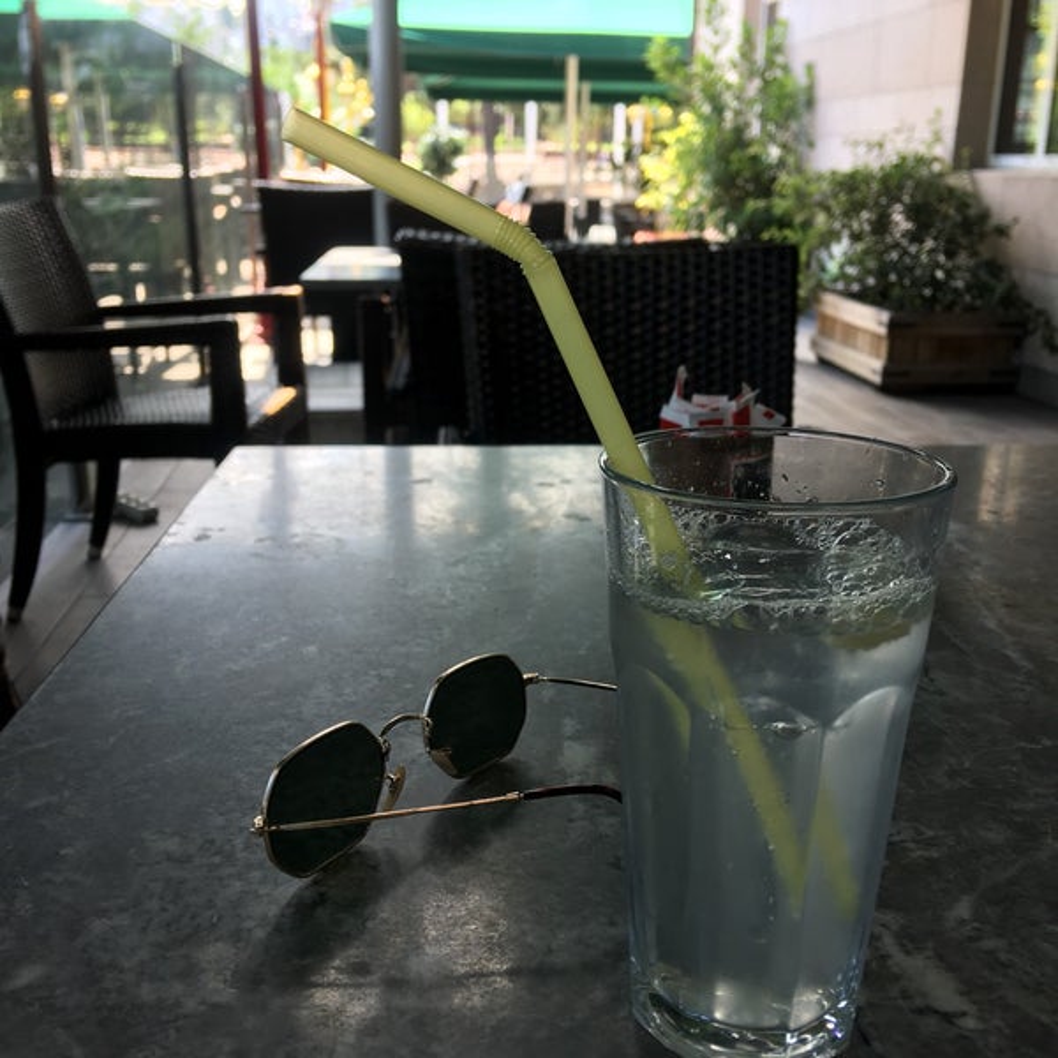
camera distance difference the sunglasses seen at column 362, row 774 vs point column 623, row 459:
7.2 cm.
est. distance the yellow bendy straw seen at column 607, row 434 to the sunglasses seen at column 362, row 774:
14.3 cm.
true distance the sunglasses green lens seen at column 323, row 796 to the clear glass of water seen at column 766, row 720:
14.6 cm.
